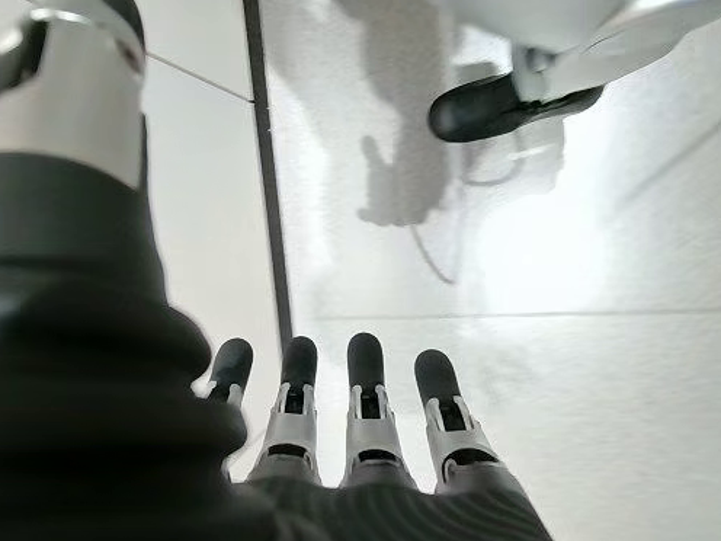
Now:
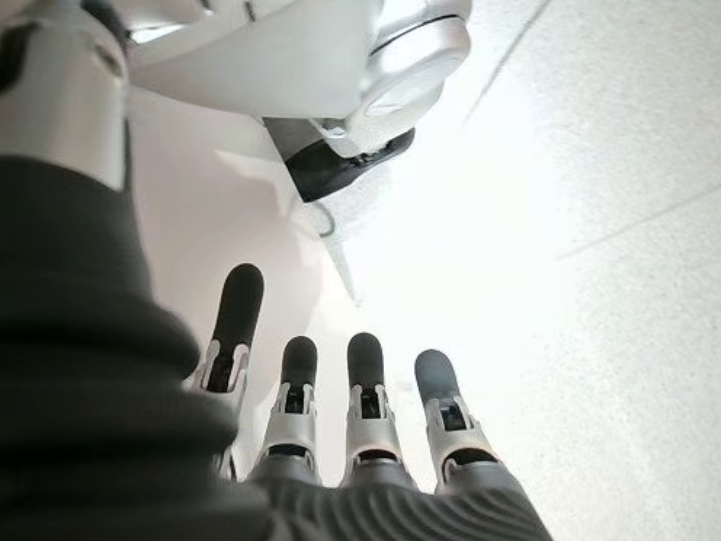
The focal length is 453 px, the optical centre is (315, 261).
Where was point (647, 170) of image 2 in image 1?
[600, 265]
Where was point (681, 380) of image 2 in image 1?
[547, 470]
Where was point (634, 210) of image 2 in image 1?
[571, 297]
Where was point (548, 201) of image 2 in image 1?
[493, 257]
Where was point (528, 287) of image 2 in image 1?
[442, 327]
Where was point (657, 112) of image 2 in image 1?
[636, 212]
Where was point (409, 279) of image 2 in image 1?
[341, 276]
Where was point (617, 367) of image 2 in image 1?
[492, 431]
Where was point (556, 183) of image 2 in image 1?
[506, 243]
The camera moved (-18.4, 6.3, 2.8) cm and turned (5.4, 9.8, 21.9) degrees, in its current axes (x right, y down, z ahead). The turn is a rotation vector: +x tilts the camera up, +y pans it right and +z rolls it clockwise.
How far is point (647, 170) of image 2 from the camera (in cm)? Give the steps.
Same point in image 1: (600, 265)
Lens distortion: too large to triangulate
Estimated depth ≈ 59.2 cm
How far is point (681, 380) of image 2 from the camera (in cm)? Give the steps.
Same point in image 1: (547, 470)
Lens distortion: too large to triangulate
Estimated depth ≈ 60.9 cm
